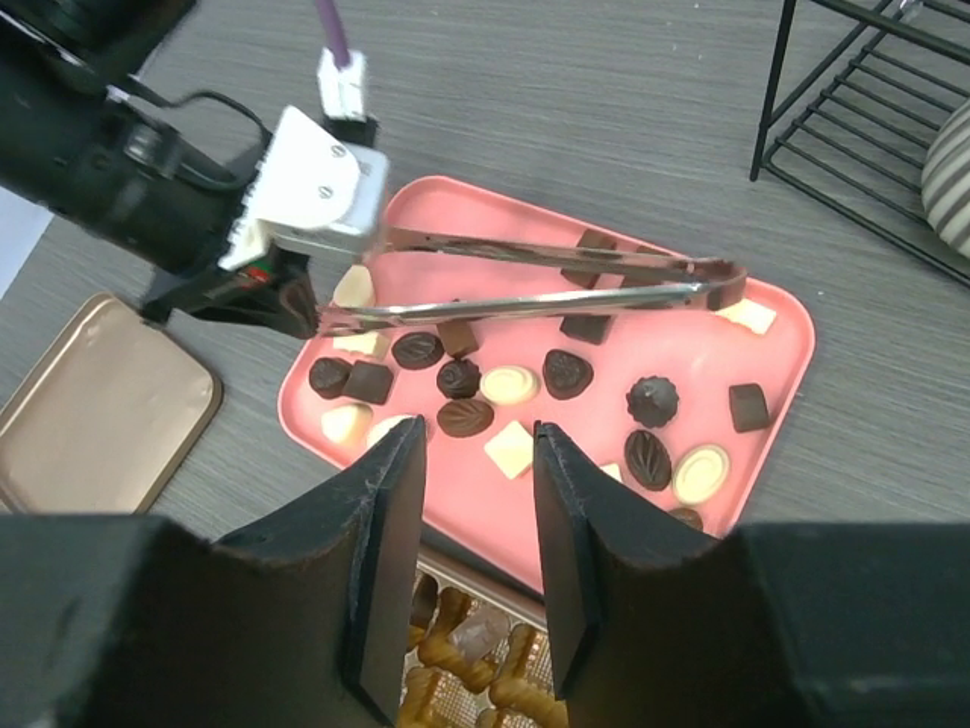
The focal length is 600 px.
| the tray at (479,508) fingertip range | 9.0 in. |
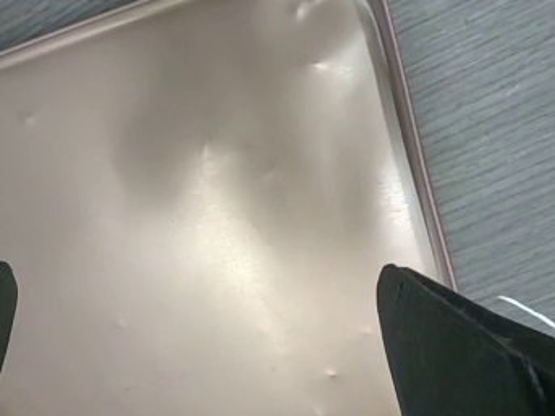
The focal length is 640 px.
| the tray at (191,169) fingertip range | 2.4 in. |
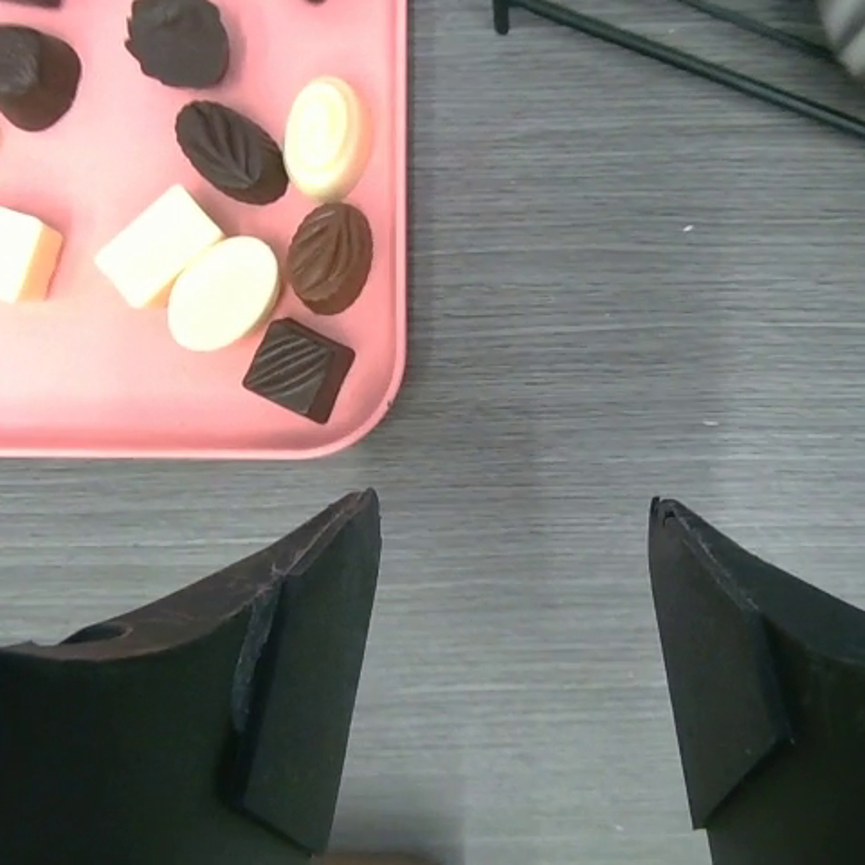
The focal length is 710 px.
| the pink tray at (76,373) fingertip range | 6.7 in. |
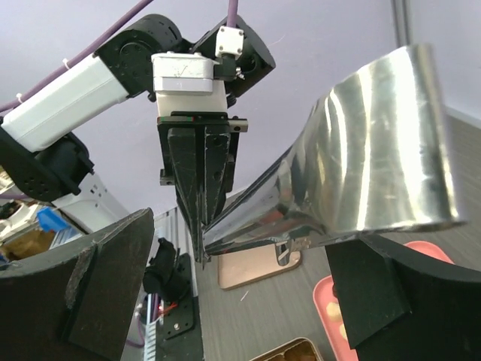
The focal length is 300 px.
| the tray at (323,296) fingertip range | 16.7 in. |
